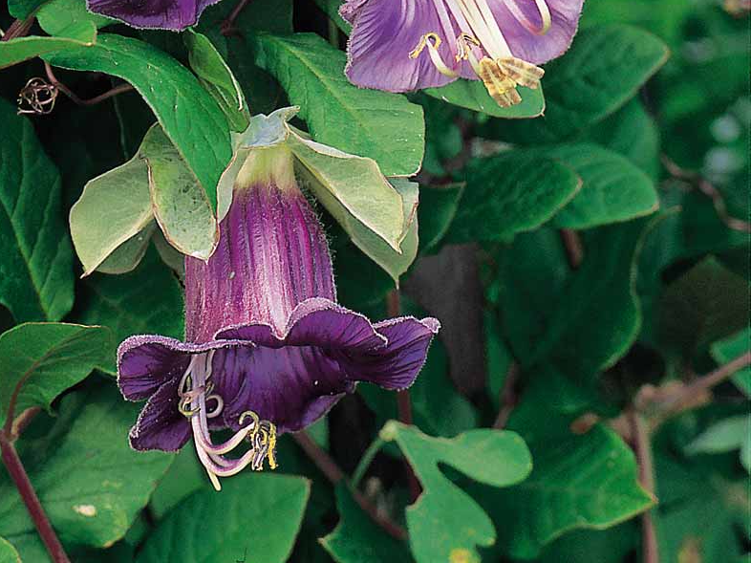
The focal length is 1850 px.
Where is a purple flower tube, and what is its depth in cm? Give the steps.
Position in the image: (261, 335)
Endpoints: (172, 450), (324, 235)
Span in pixels = sqrt((324 - 172)**2 + (450 - 235)**2) = 263 px
Real span ~ 5.4 cm
Depth = focal length * real span / span in pixels = 1850 * 5.4 / 263 = 38.0 cm
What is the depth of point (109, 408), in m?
0.420
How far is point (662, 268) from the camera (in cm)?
56.0
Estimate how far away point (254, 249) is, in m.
0.378
